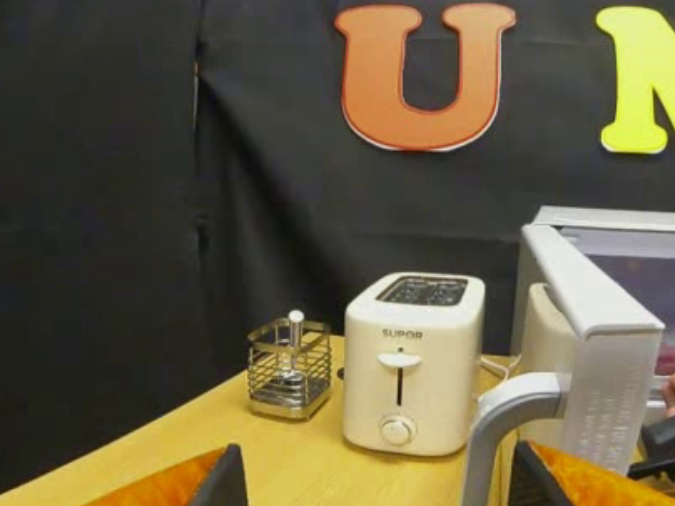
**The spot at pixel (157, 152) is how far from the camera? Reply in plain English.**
I'd say 86.2 centimetres.

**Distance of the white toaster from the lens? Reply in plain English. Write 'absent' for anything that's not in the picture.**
Looks like 43.6 centimetres.

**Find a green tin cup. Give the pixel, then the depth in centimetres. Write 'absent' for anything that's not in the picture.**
absent

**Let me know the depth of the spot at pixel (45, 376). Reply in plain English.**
It's 75.0 centimetres away.

